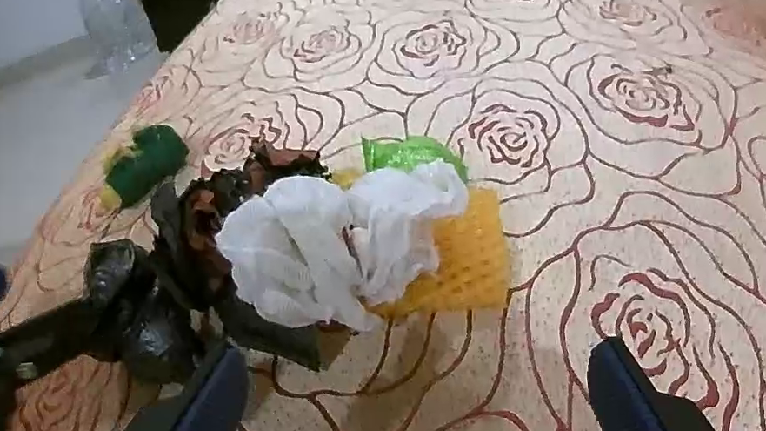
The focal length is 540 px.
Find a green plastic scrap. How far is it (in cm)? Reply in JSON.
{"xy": [386, 153], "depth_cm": 26.2}
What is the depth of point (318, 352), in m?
0.192
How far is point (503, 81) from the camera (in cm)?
34.3
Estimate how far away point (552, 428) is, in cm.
16.9
